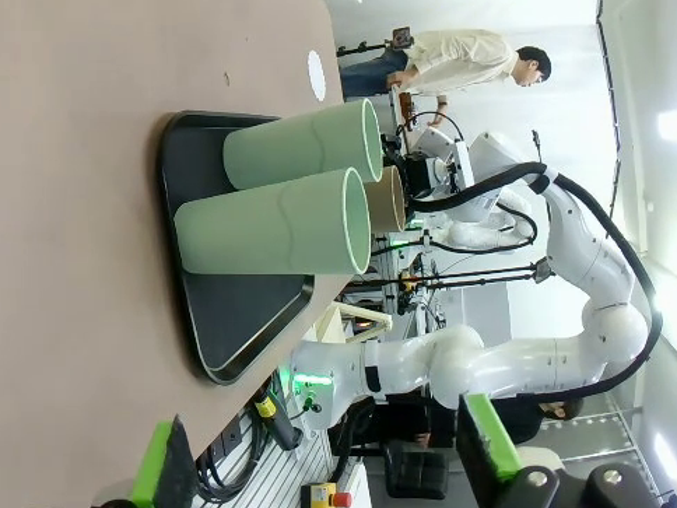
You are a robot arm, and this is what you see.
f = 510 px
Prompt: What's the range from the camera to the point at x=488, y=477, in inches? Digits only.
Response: 4.1

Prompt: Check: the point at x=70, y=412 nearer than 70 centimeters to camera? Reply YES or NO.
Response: YES

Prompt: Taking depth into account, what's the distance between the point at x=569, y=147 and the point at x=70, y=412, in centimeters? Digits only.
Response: 426.4

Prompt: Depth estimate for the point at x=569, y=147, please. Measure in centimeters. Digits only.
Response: 386.2

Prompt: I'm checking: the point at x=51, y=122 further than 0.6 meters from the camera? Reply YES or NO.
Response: NO

